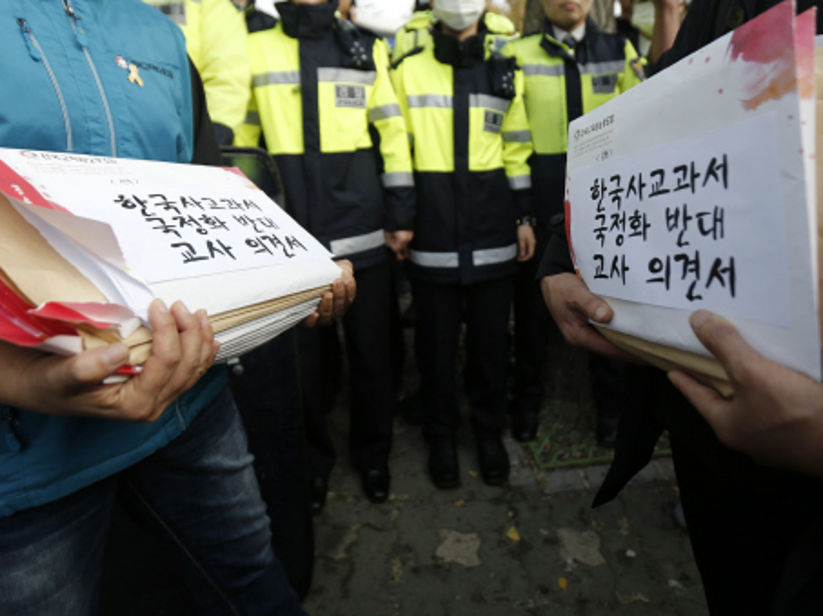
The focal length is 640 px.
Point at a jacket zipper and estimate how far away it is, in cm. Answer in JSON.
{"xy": [95, 75], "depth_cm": 80.4}
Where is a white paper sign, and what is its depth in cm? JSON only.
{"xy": [716, 122], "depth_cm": 58.3}
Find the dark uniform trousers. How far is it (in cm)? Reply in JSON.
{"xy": [360, 377], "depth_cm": 178.5}
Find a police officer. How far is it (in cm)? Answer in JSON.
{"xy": [337, 182], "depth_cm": 171.8}
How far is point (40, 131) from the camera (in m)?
0.739
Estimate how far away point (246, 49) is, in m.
1.712
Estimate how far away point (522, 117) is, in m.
1.958
